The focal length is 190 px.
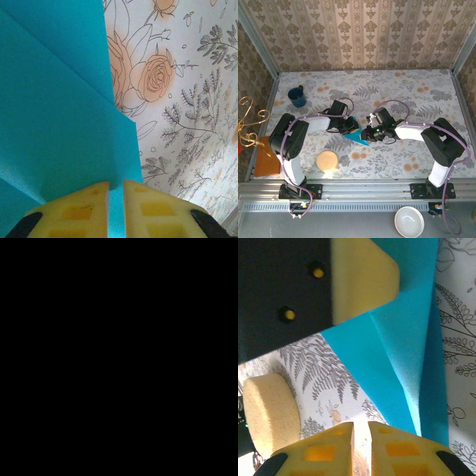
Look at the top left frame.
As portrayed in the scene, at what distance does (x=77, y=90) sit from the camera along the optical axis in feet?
0.225

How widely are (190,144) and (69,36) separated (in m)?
0.142

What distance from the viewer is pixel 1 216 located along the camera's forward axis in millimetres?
66

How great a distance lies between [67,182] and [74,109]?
0.030 m

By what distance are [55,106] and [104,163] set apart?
35 millimetres

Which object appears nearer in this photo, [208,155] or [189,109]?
[189,109]

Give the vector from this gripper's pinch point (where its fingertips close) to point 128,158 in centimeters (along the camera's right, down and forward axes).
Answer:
(0.6, -1.5, 0.3)

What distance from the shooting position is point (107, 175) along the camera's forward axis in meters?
0.089

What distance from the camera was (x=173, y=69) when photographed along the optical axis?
0.115 m

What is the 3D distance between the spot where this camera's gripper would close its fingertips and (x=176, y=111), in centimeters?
7.0

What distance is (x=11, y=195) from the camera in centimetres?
6.6

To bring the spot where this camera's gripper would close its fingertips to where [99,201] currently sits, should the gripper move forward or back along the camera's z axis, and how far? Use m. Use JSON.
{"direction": "back", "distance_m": 0.024}

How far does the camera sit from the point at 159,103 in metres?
0.117

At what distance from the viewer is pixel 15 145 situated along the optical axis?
0.200 ft

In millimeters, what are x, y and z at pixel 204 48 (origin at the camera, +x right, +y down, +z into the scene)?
(58, -48, 132)

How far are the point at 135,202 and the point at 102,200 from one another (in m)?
0.012

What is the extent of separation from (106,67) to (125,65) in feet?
0.047

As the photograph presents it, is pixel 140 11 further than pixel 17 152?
Yes

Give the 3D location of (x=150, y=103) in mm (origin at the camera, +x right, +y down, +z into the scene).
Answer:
(18, -9, 111)

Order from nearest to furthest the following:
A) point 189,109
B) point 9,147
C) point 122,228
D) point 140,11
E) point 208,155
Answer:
point 9,147, point 140,11, point 122,228, point 189,109, point 208,155

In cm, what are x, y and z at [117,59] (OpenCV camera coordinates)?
(-0.1, -2.6, 8.4)

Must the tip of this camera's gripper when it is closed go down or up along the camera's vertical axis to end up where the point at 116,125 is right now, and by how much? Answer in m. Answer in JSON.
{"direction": "up", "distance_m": 0.032}

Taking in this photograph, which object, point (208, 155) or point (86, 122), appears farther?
point (208, 155)

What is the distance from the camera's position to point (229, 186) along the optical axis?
0.366 metres

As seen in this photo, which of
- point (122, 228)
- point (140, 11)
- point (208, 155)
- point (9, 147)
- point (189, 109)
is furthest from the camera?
point (208, 155)

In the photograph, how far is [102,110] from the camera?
0.257ft
